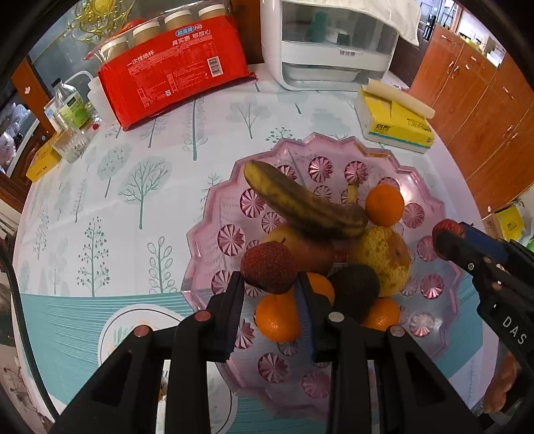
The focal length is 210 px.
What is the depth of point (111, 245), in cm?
23.0
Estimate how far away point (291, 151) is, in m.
0.199
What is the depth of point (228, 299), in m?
0.090
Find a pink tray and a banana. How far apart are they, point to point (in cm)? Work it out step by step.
Pink tray: pixel (277, 374), depth: about 13.6 cm
Banana: pixel (319, 217), depth: about 14.7 cm
Gap across the image: about 13.0 cm
Depth gap = 14.7 - 13.6 = 1.1 cm
Distance = sqrt(gap across the image^2 + depth gap^2) = sqrt(13.0^2 + 1.1^2) = 13.0 cm
